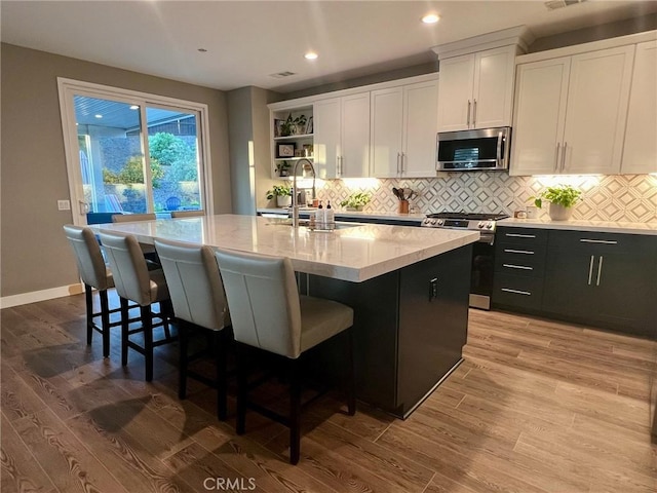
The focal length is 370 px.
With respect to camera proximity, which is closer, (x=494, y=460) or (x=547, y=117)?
(x=494, y=460)

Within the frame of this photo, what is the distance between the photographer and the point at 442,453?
1789 millimetres

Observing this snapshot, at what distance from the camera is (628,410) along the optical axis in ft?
7.02

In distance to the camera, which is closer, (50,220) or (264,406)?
(264,406)

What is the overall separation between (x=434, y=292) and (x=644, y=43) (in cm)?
293

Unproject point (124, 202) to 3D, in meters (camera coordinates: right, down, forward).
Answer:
(-2.72, -0.58, 4.95)

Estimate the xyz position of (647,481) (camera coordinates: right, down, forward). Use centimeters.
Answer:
(139, 102, 162)

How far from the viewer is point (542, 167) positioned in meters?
3.64

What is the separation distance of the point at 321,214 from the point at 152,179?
12.0 ft

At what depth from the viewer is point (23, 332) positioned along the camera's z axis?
3.29 m

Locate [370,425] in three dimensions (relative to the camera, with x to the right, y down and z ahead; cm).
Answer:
(22, 96, 199)

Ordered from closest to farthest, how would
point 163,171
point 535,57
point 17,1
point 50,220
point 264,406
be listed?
point 264,406 → point 17,1 → point 535,57 → point 50,220 → point 163,171

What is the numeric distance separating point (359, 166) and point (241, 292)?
144 inches

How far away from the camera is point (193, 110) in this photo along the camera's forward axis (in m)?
5.58

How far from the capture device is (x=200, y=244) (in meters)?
1.88

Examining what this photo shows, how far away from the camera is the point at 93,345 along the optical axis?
2998 millimetres

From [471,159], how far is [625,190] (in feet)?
4.63

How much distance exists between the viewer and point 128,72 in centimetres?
476

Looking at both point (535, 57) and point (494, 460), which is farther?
point (535, 57)

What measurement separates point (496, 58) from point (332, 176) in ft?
8.02

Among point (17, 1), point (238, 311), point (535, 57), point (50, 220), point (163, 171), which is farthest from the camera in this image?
point (163, 171)

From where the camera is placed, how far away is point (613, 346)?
299 cm

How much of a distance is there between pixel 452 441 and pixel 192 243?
1670 mm
